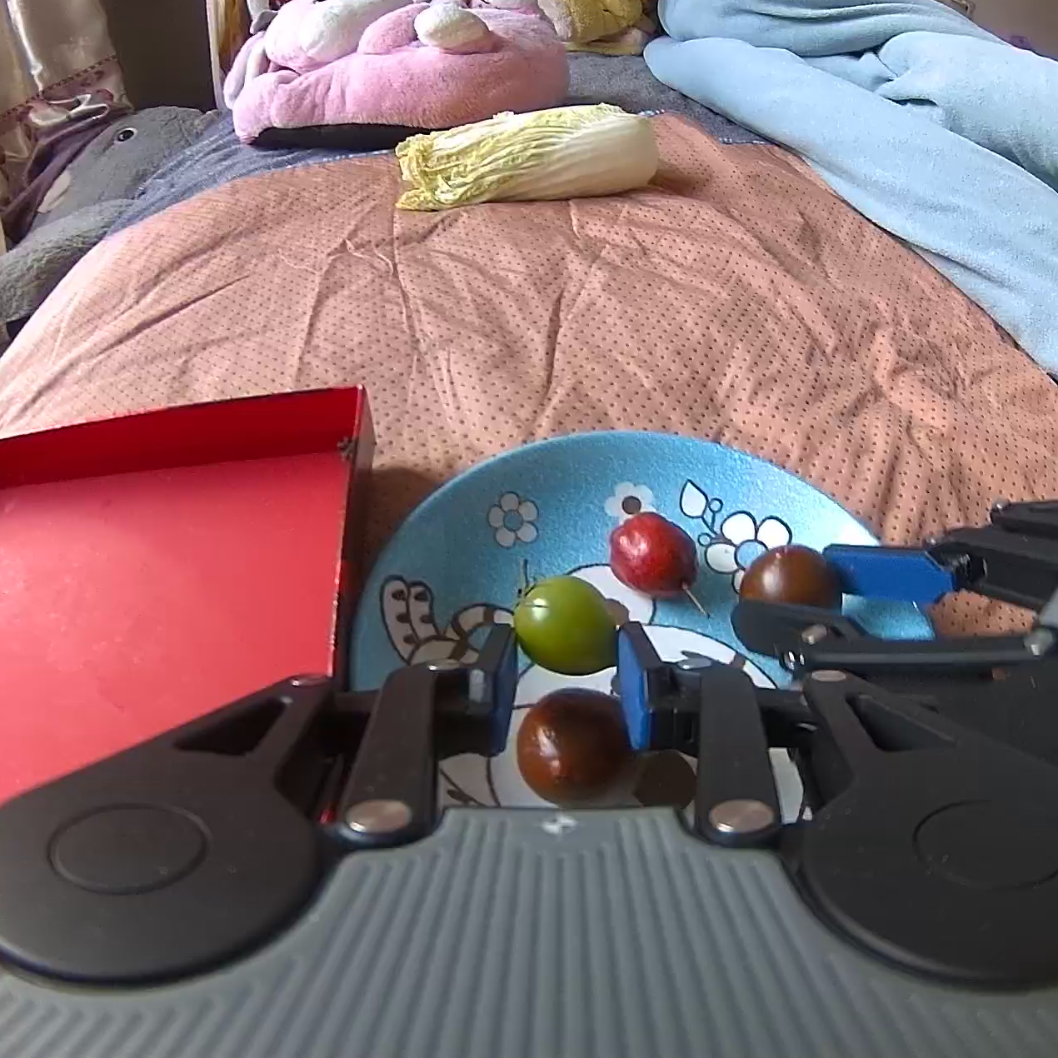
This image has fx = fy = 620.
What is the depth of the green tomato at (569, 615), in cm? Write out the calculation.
Real size ≈ 2.4 cm
Opposite edges: (556, 672), (578, 577)
Size in the image = √((578 - 556)² + (672 - 577)²) = 98 px
Depth = focal length × real size / size in the image = 620 × 2.4 / 98 = 15.2 cm
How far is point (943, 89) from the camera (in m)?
0.42
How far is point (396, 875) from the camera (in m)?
0.05
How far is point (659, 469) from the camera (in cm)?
26.6
